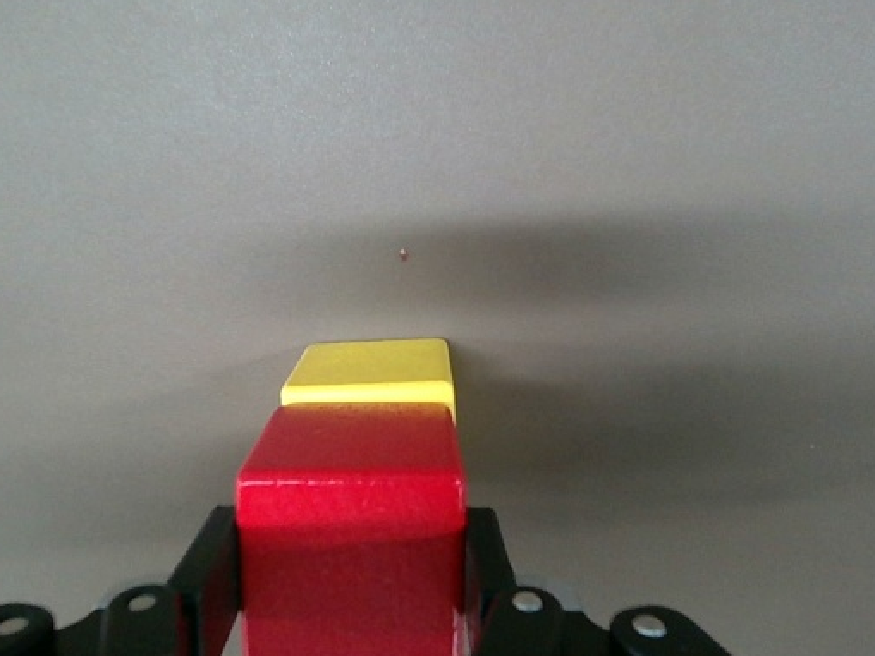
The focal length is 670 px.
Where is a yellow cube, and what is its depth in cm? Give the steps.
Location: (368, 375)
Opposite edges: (294, 368), (452, 378)
Span in the image = √((452 - 294)² + (378 - 368)²) = 158 px
True span ≈ 5.0 cm
Distance from the camera = focal length · true span / span in the image = 670 · 5.0 / 158 = 21.2 cm
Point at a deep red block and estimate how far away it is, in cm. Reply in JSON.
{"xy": [353, 560], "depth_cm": 14.5}
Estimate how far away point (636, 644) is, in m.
0.102
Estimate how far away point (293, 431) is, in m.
0.167
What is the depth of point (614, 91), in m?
0.218
